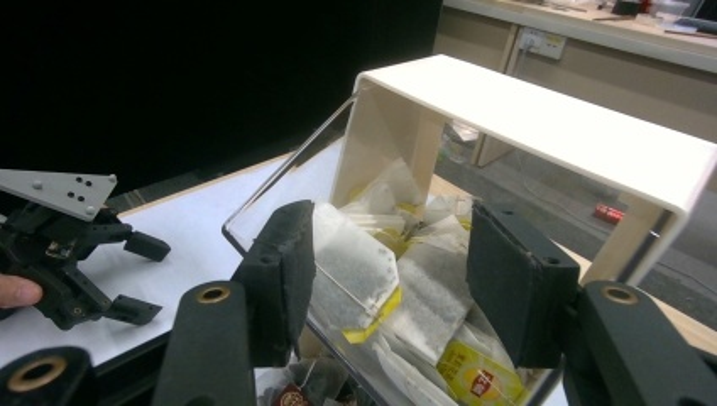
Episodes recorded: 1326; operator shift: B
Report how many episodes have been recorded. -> 1326 episodes have been recorded.
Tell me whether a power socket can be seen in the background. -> Yes, there is a white socket on the panel below the desk at the top right.
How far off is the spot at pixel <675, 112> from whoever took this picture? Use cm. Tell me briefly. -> Around 120.4 centimetres.
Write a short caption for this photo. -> A gripper reaches towards a white and clear container of tea bags on a white-topped table.
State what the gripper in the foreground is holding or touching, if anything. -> The open jaws are on either side of some tea bags, but they don't appear to be gripping anything yet.
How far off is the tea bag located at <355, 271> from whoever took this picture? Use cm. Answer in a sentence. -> It's 14.7 centimetres away.
